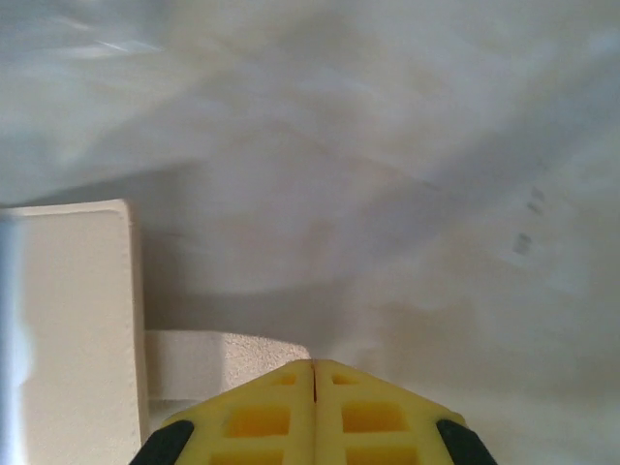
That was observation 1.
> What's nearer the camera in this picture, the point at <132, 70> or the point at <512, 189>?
the point at <512, 189>
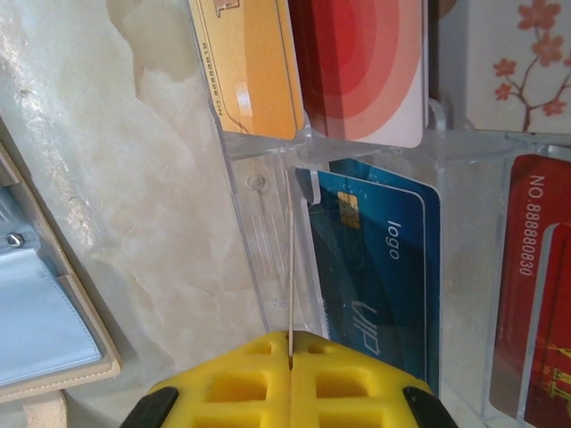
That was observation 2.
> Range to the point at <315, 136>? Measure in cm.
approximately 9.7 cm
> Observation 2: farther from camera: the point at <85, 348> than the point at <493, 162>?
yes
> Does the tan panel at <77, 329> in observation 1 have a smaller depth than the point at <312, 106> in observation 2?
no
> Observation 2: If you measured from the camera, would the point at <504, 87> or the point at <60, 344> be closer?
the point at <504, 87>
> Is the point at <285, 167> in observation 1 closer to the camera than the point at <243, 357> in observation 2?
no
